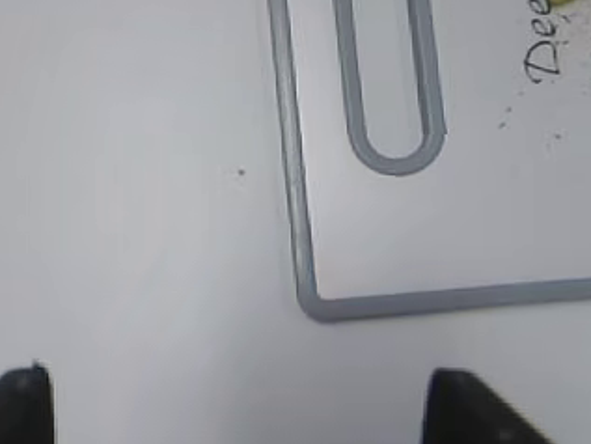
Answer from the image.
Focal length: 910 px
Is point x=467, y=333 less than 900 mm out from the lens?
yes
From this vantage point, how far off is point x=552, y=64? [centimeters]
39.1 cm
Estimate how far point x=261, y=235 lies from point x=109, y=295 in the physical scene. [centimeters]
6.9 cm
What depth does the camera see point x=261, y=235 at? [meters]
0.386 m
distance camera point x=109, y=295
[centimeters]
38.1 cm
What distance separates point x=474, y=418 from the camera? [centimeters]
10.4 cm
